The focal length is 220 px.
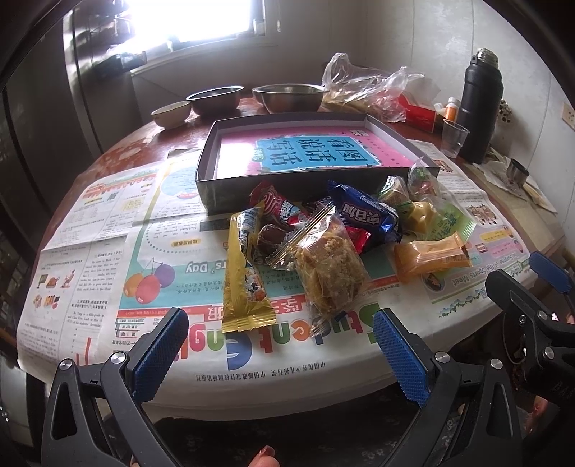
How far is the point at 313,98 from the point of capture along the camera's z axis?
0.401 meters

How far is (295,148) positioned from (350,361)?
292 millimetres

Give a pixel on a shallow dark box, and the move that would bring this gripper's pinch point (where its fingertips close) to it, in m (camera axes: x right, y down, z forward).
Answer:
[288,181], offset (0.005, -0.098, 0.083)

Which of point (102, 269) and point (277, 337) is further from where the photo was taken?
point (102, 269)

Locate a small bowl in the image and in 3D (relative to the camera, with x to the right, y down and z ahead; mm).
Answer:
[170, 113], at (-283, -333, 433)

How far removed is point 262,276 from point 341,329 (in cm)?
7.6

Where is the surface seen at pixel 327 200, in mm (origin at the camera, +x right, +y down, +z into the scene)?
(43, -44, 210)

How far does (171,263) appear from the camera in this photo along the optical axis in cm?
18.7

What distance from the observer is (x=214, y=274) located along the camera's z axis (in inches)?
7.08

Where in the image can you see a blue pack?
[367,216]

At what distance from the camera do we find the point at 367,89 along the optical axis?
1.247ft

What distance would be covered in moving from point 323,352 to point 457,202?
0.942 ft

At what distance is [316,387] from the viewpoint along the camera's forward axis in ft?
0.409

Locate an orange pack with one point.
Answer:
(431, 257)

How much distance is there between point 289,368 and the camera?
0.425ft

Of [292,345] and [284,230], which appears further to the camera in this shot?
[284,230]

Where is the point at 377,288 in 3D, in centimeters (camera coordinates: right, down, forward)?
(7.7, 3.5, 16.7)

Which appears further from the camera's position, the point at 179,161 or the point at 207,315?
the point at 179,161

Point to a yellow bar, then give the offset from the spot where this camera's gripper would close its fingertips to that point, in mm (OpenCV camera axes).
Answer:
[244, 273], offset (-27, -16, 22)

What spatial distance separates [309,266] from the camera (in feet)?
0.476

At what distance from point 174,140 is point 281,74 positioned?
1.139m

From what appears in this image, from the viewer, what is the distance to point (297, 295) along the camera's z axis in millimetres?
166
